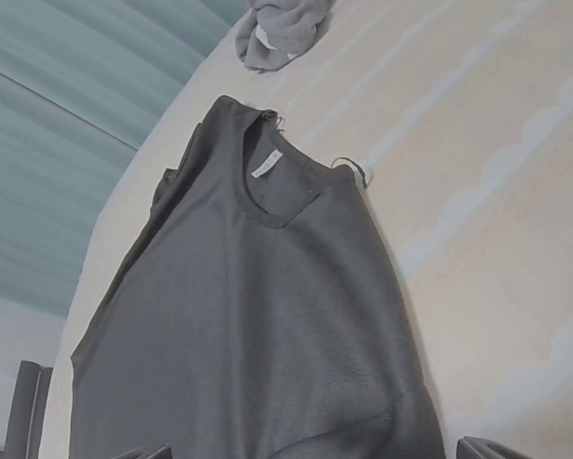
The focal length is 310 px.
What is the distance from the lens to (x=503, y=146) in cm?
13.2

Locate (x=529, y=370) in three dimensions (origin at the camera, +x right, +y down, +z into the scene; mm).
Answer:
(83, 44, 81)

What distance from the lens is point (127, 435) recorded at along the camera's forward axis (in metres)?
0.26

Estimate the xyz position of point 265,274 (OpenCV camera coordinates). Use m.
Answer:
(-0.014, 0.030, 0.209)

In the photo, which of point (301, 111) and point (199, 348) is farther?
point (301, 111)

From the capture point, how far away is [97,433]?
32.8 cm

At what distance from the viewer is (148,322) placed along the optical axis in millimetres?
334

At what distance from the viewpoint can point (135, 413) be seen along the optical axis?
0.27 m

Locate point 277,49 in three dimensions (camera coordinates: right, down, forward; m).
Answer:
(-0.013, -0.239, 0.399)

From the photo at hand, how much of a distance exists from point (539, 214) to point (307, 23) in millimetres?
361

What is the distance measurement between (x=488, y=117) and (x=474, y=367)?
12.7cm

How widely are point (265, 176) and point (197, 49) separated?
146.6 centimetres

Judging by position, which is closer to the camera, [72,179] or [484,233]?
[484,233]

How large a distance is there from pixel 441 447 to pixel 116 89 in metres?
1.81

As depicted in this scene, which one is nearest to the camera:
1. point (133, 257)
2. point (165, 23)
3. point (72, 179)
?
point (133, 257)

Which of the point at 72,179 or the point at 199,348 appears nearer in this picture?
the point at 199,348

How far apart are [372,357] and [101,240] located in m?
1.15

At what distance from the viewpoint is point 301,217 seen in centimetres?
21.1

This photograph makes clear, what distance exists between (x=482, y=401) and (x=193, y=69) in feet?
5.59

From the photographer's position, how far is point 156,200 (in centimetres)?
46.6

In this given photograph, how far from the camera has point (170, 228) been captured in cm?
40.7

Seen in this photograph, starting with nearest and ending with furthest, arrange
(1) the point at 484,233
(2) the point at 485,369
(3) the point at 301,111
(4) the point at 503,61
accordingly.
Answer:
(2) the point at 485,369 → (1) the point at 484,233 → (4) the point at 503,61 → (3) the point at 301,111

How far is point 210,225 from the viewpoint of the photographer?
1.041ft
